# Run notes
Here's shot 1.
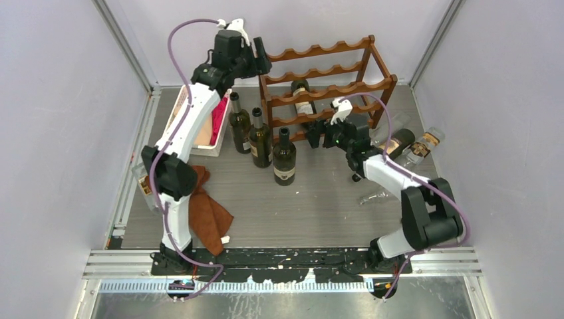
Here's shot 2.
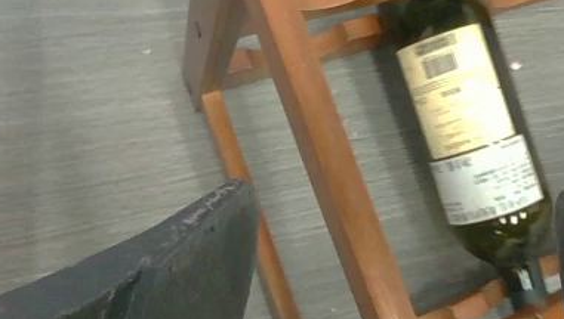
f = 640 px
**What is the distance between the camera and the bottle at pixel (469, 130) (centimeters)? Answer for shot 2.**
about 39.7 cm

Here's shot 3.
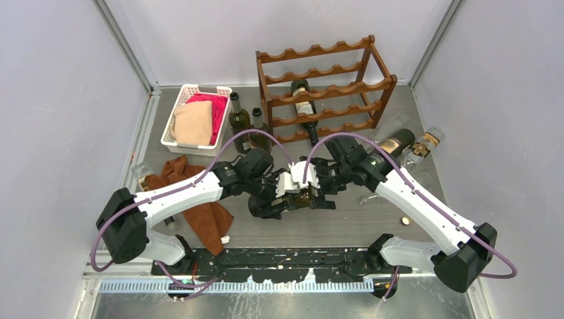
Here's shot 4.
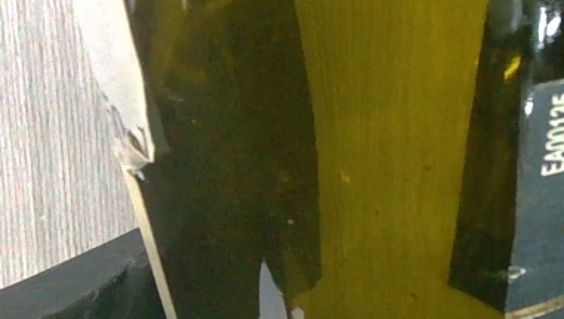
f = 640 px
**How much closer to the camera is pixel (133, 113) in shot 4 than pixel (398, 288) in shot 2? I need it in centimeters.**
12.9 cm

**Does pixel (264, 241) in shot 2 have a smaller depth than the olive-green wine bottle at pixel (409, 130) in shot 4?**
no

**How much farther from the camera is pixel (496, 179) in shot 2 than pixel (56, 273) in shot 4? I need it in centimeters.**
29.6 cm

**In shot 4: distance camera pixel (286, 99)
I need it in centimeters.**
about 5.9 cm

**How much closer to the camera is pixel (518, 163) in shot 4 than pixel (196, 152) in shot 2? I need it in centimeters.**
38.9 cm

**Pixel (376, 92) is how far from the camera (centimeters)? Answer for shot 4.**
about 5.5 cm

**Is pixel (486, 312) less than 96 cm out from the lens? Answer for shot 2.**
yes

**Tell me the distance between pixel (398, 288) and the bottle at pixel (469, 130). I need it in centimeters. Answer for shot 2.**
about 22.5 cm

